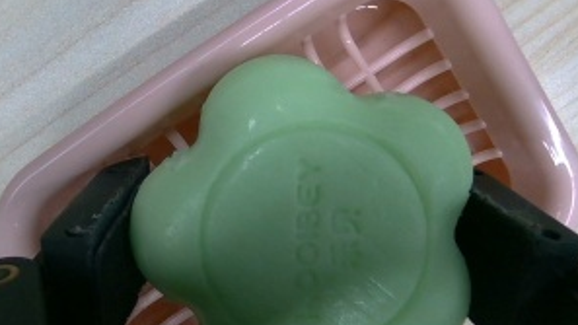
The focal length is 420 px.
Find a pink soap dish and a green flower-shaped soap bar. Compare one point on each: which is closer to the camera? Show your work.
Pink soap dish: at (392, 18), depth ≈ 11.0 cm
Green flower-shaped soap bar: at (294, 218), depth ≈ 7.0 cm
Compare the depths: 7.0 < 11.0
Closer: green flower-shaped soap bar
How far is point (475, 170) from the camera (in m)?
0.108
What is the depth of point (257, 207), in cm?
7.0
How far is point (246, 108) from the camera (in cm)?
6.9
